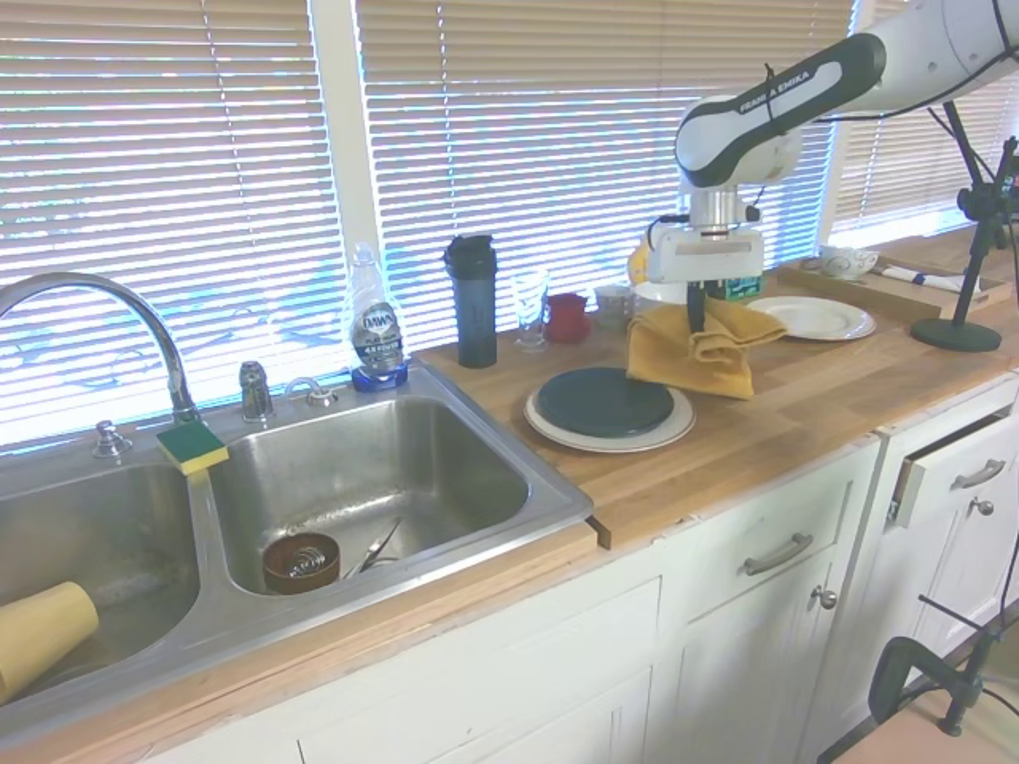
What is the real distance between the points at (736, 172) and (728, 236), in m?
0.15
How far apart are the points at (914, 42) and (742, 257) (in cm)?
36.9
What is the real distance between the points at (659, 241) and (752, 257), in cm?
16.8
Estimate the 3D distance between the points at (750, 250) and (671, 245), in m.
0.15
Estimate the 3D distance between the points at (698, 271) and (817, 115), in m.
0.28
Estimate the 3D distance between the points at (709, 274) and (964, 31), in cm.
40.8
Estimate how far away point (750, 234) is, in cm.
94.6
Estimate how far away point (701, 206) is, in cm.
89.7
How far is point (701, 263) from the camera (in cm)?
92.7
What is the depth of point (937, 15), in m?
0.60
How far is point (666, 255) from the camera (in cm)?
90.2
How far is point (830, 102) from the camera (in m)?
0.66
